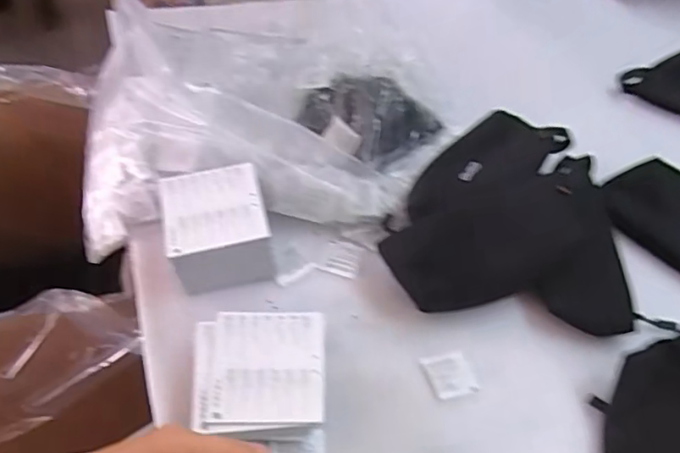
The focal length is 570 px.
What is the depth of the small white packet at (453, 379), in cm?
49.1
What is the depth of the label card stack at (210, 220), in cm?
54.4
